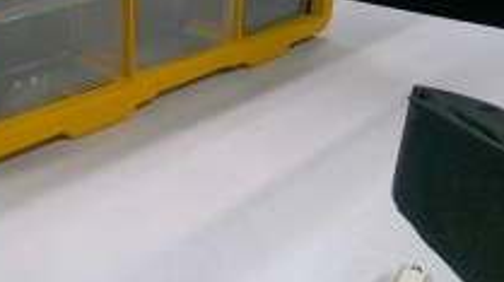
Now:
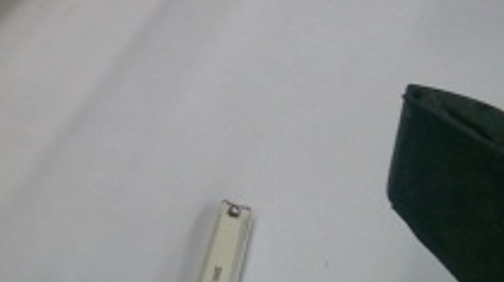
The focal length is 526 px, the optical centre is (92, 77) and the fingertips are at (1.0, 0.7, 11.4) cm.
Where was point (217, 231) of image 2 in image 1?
[399, 279]
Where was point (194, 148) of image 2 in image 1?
[371, 232]
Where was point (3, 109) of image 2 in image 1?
[197, 173]
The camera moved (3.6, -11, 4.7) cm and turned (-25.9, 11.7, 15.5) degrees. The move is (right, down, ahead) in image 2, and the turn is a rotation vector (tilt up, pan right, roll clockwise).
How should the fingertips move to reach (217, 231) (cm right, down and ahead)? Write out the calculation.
Match in image 1: (399, 279)
Lens distortion: small
With the camera's turn undone = (399, 279) rotated by (25.9, -11.7, -15.5) degrees = (268, -37)
Parallax in y = -37 − 231 = -268 px
Pixels from centre = -37 − 77 = -114 px
Depth = (focal length × move down − pixels from centre × move ahead) / parallax = (526 × (-11) − (-114) × 4.7) / (-268) = (-5786 − (-535.8)) / (-268) = -5250.2 / (-268) = 19.6 cm
Right of the camera = (x − centre x) × depth / focal length = (217 − 92) × 19.6 / 526 = 4.7 cm
Down from the camera = (y − centre y) × depth / focal length = (231 − 77) × 19.6 / 526 = 5.7 cm
From the fingertips = (right, down, depth) − fingertips = (4.7, 5.7, 19.6) − (1.0, 0.7, 11.4) = (3.7, 5.0, 8.2) cm
Between the fingers? no
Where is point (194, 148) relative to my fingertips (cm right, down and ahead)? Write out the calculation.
Match in image 1: (371, 232)
Lens distortion: small
With the camera's turn undone = (371, 232) rotated by (25.9, -11.7, -15.5) degrees = (242, -71)
Parallax in y = -71 − 148 = -219 px
Pixels from centre = -71 − 77 = -148 px
Depth = (focal length × move down − pixels from centre × move ahead) / parallax = (526 × (-11) − (-148) × 4.7) / (-219) = (-5786 − (-695.6)) / (-219) = -5090.4 / (-219) = 23.2 cm
Right of the camera = (x − centre x) × depth / focal length = (194 − 92) × 23.2 / 526 = 4.5 cm
Down from the camera = (y − centre y) × depth / focal length = (148 − 77) × 23.2 / 526 = 3.1 cm
From the fingertips = (right, down, depth) − fingertips = (4.5, 3.1, 23.2) − (1.0, 0.7, 11.4) = (3.5, 2.4, 11.8) cm
Between the fingers? no
